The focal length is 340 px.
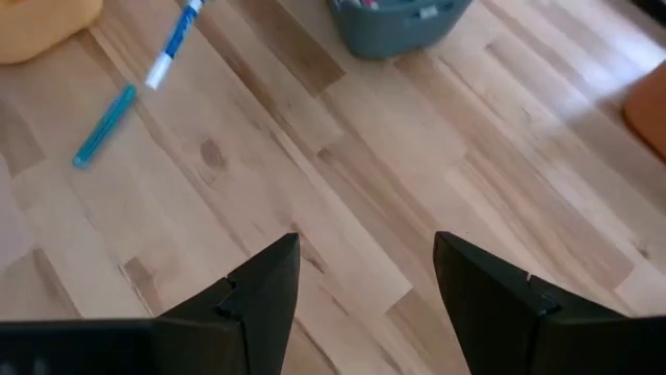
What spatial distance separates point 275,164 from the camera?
30.9 cm

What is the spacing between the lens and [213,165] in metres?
0.31

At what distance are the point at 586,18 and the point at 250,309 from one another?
0.48 meters

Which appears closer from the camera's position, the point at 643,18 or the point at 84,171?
the point at 84,171

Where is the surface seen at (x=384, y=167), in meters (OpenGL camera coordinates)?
(0.042, 0.019, -0.312)

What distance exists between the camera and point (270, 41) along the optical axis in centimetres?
34.9

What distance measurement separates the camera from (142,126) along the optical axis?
1.031 ft

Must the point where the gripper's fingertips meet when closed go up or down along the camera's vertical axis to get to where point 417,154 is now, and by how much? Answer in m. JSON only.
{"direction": "up", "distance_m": 0.049}

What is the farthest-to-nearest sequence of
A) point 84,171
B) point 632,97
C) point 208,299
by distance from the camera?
point 632,97 > point 84,171 > point 208,299

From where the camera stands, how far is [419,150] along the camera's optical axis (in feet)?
1.04

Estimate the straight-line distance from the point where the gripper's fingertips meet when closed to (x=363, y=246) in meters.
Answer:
0.18

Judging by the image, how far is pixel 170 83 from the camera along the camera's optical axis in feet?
1.08

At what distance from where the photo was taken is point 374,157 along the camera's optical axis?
0.32m

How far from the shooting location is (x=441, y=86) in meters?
0.34

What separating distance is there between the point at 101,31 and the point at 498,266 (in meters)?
0.43

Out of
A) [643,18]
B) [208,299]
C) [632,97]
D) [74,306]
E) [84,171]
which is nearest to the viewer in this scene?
[208,299]

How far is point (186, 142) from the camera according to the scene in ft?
1.02

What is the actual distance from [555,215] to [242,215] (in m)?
0.28

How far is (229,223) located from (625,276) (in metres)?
0.35

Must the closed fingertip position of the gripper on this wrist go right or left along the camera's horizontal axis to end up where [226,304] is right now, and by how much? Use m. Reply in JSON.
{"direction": "left", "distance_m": 0.032}

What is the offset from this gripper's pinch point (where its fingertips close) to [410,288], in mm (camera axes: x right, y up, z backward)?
(49, -66, -173)

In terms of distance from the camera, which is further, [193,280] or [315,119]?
[315,119]

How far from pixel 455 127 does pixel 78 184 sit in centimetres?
35.0

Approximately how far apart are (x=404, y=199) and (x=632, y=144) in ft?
0.78

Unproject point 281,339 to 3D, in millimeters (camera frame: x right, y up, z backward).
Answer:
(-15, -38, -84)

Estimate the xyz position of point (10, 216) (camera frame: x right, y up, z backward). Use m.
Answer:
(-0.280, -0.025, -0.285)

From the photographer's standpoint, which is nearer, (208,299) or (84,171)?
(208,299)
